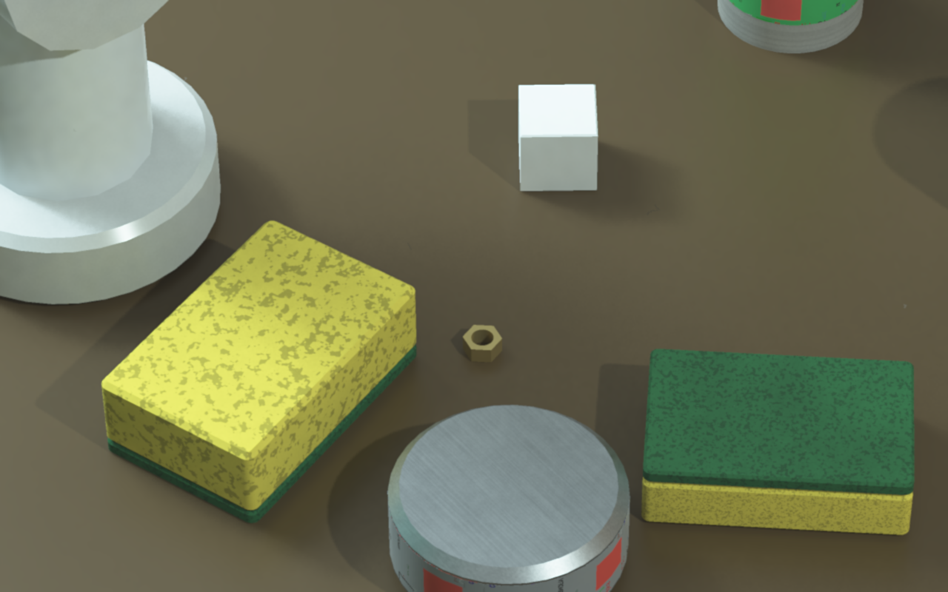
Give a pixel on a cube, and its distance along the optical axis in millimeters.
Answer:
(558,138), 1497 millimeters

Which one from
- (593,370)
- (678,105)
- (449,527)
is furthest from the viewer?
(678,105)

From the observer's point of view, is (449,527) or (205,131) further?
(205,131)

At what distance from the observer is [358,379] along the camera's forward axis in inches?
55.81

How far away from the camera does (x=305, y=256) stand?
1.441 m

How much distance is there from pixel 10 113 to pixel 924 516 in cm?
36.7

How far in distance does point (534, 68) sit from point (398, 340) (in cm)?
18.1

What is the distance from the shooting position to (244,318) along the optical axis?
1.418 metres

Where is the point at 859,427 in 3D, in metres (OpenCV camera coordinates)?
(0.138, 0.047, 1.388)

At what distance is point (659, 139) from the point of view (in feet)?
5.048

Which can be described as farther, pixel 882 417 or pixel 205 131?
pixel 205 131

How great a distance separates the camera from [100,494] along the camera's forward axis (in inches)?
55.35

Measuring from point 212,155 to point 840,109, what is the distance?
10.07 inches

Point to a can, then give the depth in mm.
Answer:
[508, 505], 1354 mm

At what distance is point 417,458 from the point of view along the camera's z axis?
1370 mm

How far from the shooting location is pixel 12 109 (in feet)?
4.711

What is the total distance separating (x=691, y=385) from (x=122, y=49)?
244mm

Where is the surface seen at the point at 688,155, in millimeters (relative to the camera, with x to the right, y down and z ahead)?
(85, -55, 1532)

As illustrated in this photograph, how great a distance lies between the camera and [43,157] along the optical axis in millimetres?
1450
